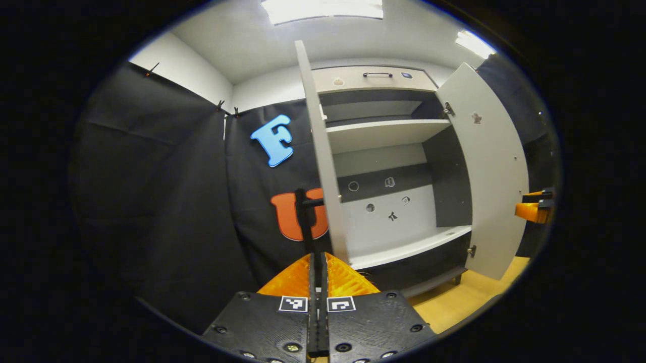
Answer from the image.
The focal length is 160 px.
Input: Of the surface at (351, 104) and the surface at (247, 186), is the latter farther from the camera?
Output: Yep.
Input: The surface at (198, 140) or the surface at (263, 167), farther from camera?
Output: The surface at (263, 167).
Input: Is the surface at (298, 216) in excess of 1900 mm from the lens?
Output: Nope.
Input: Give the 3D distance separating the surface at (247, 186) and the surface at (234, 168).
Output: 141 mm.
Input: How far away does the surface at (306, 196) sit from the point where this was shot?
Output: 823 mm.
Input: What is the true 3D distance from the surface at (298, 216) to the surface at (198, 140)?
Output: 660 mm.
